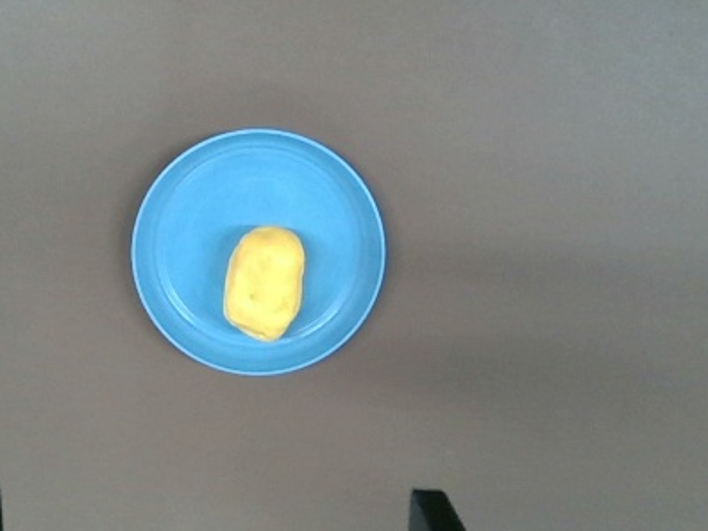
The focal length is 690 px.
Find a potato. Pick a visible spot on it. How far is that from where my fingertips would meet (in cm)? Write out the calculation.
Where the fingertips would meet: pixel (212, 503), depth ≈ 16.4 cm
Potato: pixel (263, 281), depth ≈ 52.0 cm
Forward = object depth - fingertip depth = 52.0 - 16.4 = 35.6 cm
Right of the fingertips ≈ 1.5 cm
Down from the fingertips ≈ -3.7 cm
Straight-line distance = √(forward² + right² + down²) = √(35.6² + 1.5² + (-3.7)²) = 35.8 cm
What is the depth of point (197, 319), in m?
0.567
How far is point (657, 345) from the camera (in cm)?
58.2
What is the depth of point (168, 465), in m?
0.604
